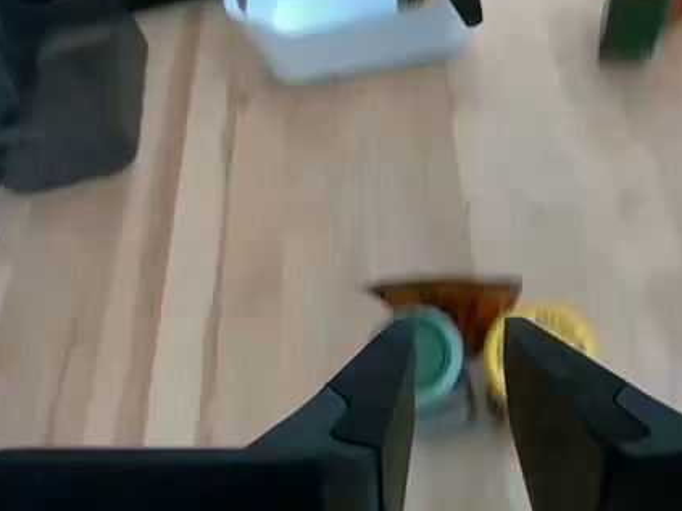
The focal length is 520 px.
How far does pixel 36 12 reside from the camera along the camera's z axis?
543mm

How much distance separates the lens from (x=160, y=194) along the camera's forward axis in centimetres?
46.1

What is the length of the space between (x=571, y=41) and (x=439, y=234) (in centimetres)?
21.3

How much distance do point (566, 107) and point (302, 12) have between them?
0.272 metres

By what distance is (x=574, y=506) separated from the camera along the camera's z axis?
0.068 meters

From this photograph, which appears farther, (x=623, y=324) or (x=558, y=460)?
(x=623, y=324)

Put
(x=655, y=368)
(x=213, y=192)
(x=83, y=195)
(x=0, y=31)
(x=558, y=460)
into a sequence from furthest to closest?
1. (x=0, y=31)
2. (x=83, y=195)
3. (x=213, y=192)
4. (x=655, y=368)
5. (x=558, y=460)

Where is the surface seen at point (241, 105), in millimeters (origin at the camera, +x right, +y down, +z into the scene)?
(-88, -136, 484)

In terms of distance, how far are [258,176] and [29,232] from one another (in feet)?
0.676

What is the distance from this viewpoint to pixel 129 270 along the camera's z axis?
1.424 feet

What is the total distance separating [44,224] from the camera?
480 mm

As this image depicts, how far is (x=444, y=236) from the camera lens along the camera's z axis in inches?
14.70

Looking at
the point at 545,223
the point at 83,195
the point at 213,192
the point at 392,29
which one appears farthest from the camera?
the point at 83,195

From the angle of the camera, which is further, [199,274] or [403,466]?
[199,274]

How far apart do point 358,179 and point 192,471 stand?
38.6 cm

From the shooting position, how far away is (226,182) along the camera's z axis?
0.448 metres

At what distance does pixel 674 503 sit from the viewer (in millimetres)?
46

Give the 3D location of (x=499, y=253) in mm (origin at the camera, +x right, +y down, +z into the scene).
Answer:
(111, -1, 356)

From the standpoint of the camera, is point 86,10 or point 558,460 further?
point 86,10

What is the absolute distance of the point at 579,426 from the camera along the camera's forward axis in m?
0.065

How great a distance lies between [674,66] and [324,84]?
0.292 m

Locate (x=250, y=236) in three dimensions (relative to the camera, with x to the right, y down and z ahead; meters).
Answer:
(-0.068, -0.015, 0.418)

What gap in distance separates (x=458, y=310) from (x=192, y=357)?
0.723ft
